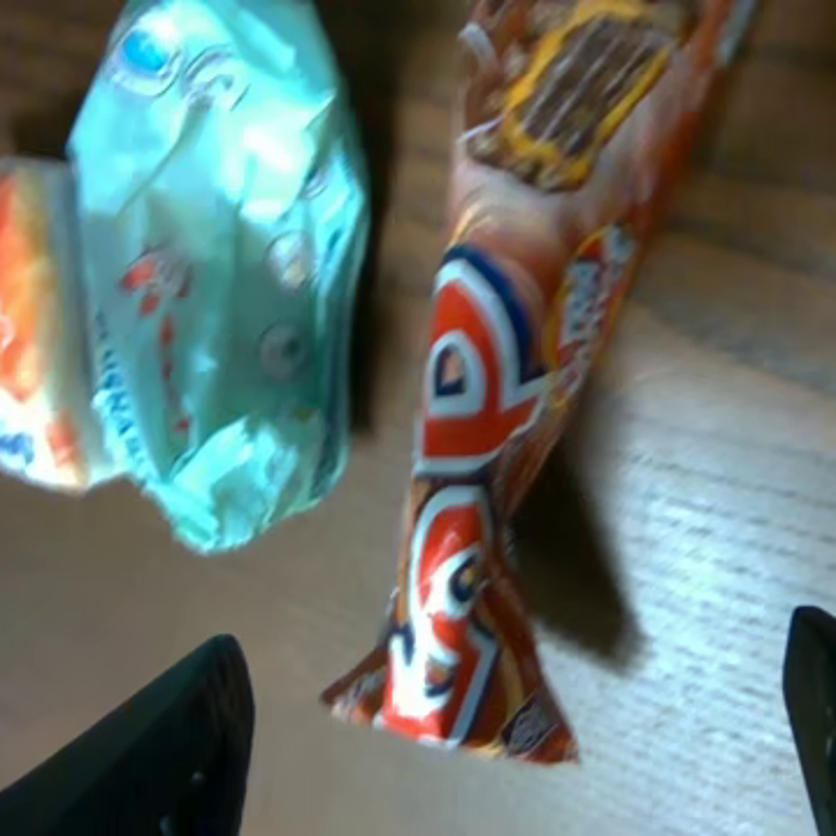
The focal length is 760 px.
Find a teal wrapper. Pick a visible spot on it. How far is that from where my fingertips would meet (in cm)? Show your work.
Where the fingertips would meet: pixel (495, 691), depth ≈ 9.5 cm
Teal wrapper: pixel (212, 138), depth ≈ 12.2 cm
Forward = object depth - fingertip depth = 12.2 - 9.5 = 2.7 cm
Right of the fingertips ≈ -4.6 cm
Down from the fingertips ≈ -8.0 cm
Distance = sqrt(forward^2 + right^2 + down^2) = sqrt(2.7^2 + (-4.6)^2 + (-8.0)^2) = 9.6 cm
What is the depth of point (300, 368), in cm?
15.4
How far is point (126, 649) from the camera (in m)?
0.244
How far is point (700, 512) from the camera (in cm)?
14.1
